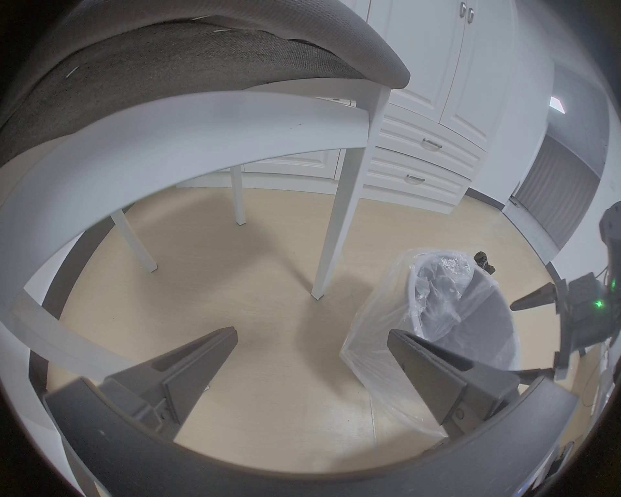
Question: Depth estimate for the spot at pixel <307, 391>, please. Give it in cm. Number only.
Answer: 26.5

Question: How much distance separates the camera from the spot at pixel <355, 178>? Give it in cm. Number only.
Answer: 18.7

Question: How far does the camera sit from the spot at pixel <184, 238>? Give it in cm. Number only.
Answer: 48.7

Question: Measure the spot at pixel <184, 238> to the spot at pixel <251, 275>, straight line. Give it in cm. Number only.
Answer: 29.3

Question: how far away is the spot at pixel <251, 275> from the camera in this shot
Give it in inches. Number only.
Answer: 17.0

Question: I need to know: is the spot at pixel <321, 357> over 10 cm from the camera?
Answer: yep

